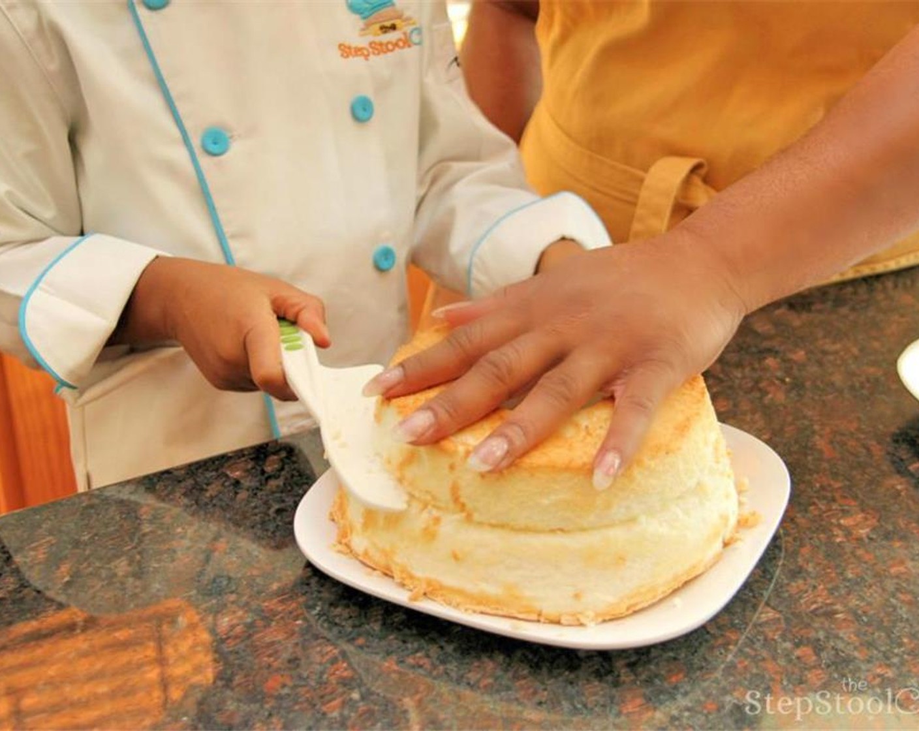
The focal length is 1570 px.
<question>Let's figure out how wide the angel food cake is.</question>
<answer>About 20.0 cm</answer>
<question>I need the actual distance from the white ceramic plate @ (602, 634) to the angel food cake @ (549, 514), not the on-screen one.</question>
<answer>About 6.4 cm</answer>
